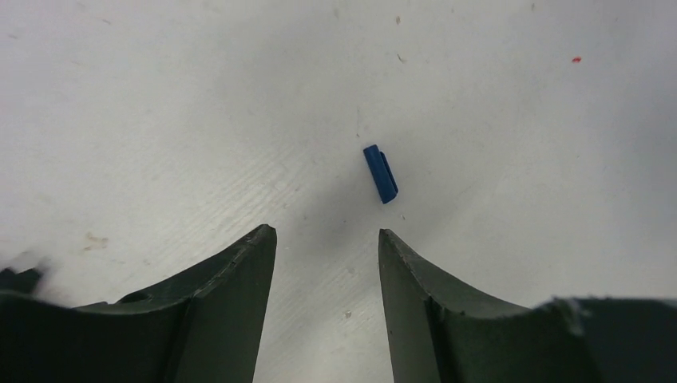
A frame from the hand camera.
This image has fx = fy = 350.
end effector lateral offset to the blue marker at pixel (374, 155) (inches):
right 1.2
the blue marker at pixel (374, 155) approach depth from the jaw tips (inches):
3.8
